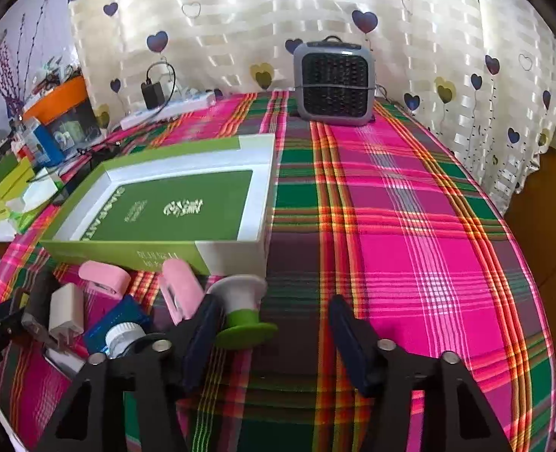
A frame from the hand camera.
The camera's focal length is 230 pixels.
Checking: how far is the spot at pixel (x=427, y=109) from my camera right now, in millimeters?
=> About 485 millimeters
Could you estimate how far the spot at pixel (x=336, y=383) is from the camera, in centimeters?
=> About 9.8 centimeters
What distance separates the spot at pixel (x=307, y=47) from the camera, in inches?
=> About 9.9 inches
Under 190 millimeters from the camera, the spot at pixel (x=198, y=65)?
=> No
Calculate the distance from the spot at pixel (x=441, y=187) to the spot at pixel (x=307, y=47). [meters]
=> About 0.248 meters
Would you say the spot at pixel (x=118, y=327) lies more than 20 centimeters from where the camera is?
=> No
